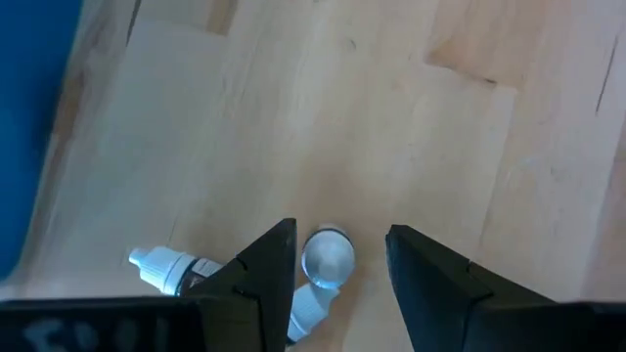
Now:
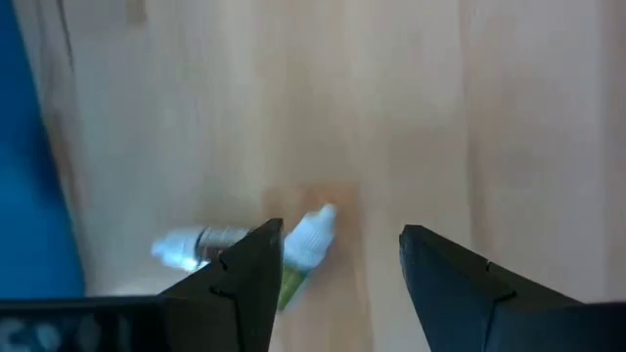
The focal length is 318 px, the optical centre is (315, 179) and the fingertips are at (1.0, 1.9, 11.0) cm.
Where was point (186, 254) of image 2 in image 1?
[172, 275]
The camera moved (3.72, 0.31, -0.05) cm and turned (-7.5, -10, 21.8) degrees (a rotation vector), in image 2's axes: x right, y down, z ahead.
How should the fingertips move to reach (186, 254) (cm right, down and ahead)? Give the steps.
Same point in image 1: (172, 275)
Lens distortion: small
With the camera's turn undone = (172, 275) rotated by (7.5, 10, -21.8) degrees = (271, 260)
Disparity in x = 271 - 186 = 85 px
Pixels from centre = 271 - 315 = -44 px
Depth = (focal length · move right - pixels from centre · move ahead) / disparity = (318 · 3.72 - (-44) · (-0.05)) / 85 = (1182.96 - 2.2) / 85 = 1180.76 / 85 = 13.9 cm
Right of the camera = (x - centre x) · depth / focal length = (186 - 315) · 13.9 / 318 = -5.6 cm
Down from the camera = (y - centre y) · depth / focal length = (254 - 179) · 13.9 / 318 = 3.3 cm
Offset = (right, down, depth) - fingertips = (-5.6, 3.3, 13.9) - (1.0, 1.9, 11.0) = (-6.6, 1.4, 2.9) cm
Is that point where the fingertips would close? no
